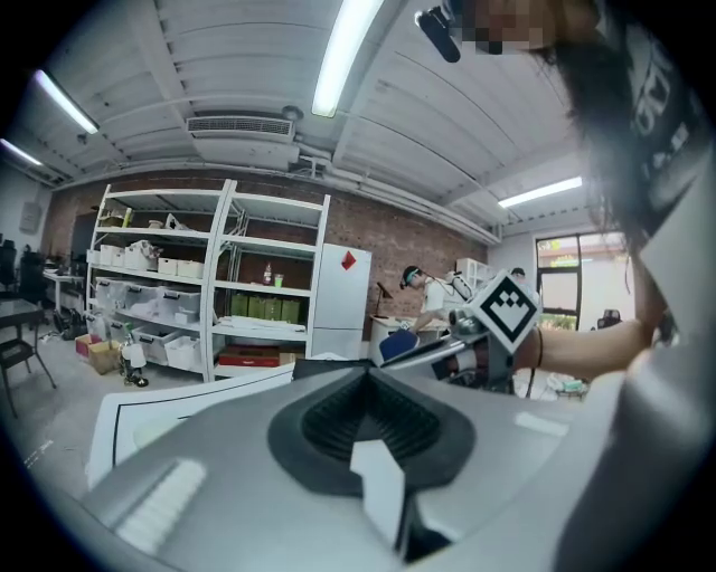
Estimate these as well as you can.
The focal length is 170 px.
Point to a brick wall.
=> column 414, row 241
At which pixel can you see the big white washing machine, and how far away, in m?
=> No big white washing machine in this image
Give the depth of the spot at pixel column 205, row 248 relative to the camera. Answer in m. Just the number.
=> 1.6
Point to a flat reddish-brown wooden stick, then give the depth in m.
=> Not in frame
